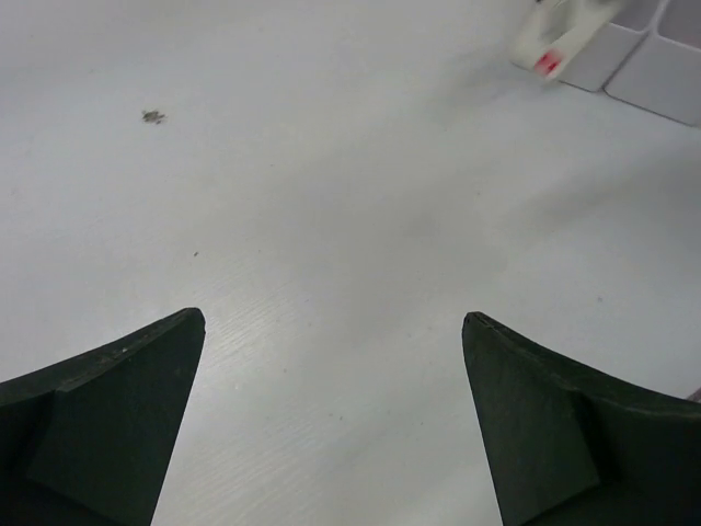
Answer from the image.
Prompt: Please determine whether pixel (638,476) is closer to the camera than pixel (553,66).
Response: Yes.

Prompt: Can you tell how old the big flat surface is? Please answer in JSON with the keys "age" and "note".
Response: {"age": null, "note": "can't tell its age from the photo"}

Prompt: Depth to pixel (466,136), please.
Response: About 390 mm.

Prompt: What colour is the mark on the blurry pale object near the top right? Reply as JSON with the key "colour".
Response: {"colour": "red"}

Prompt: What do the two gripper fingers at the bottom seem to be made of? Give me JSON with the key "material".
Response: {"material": "plastic or rubber, by the look of it"}

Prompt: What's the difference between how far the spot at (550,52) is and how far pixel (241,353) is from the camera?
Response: About 54 mm.

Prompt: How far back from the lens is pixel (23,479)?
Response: About 68 mm.

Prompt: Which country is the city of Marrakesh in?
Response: Morocco

